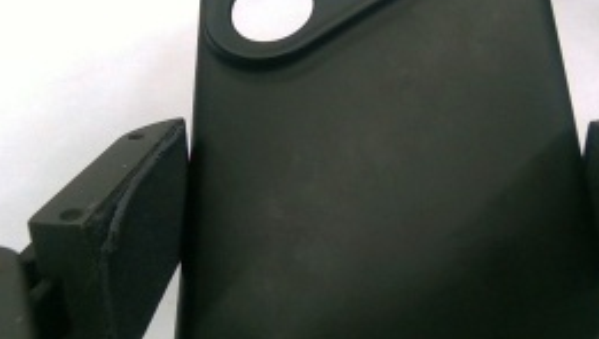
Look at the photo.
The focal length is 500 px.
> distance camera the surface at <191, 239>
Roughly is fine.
9 centimetres
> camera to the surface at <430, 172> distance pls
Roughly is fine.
8 centimetres
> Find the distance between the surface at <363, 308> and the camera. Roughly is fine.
8 centimetres
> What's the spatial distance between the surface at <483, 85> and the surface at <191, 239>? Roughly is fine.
6 centimetres
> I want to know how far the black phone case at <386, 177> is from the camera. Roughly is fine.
8 centimetres
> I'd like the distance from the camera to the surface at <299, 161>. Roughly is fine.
9 centimetres
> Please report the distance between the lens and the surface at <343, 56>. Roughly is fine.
9 centimetres
